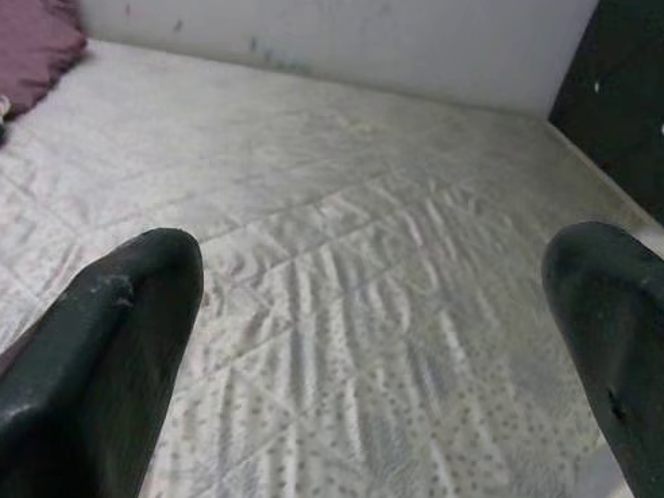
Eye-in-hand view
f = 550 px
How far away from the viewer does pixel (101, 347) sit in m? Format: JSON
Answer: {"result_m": 0.064}
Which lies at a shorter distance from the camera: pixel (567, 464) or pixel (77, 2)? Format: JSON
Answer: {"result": "pixel (567, 464)"}
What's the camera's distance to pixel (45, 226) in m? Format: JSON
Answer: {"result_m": 0.712}
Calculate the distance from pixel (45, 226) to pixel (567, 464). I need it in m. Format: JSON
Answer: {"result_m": 0.679}
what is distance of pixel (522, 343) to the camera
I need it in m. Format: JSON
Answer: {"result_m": 0.719}
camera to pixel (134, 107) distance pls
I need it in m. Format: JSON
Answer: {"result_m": 1.038}
